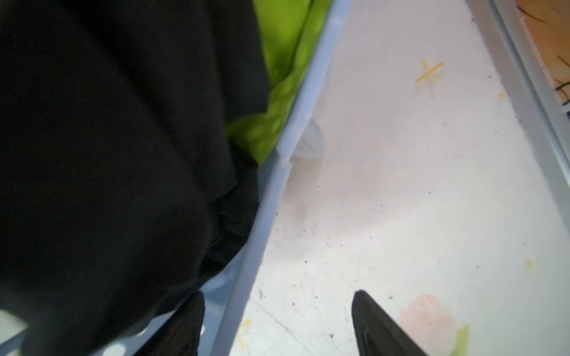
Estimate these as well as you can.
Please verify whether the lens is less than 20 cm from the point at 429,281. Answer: Yep
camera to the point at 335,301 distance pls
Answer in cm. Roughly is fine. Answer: 15
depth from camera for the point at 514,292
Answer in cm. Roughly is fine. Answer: 15
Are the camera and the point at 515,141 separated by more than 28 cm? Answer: Nope
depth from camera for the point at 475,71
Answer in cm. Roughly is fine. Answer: 15
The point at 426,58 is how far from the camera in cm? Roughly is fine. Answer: 15
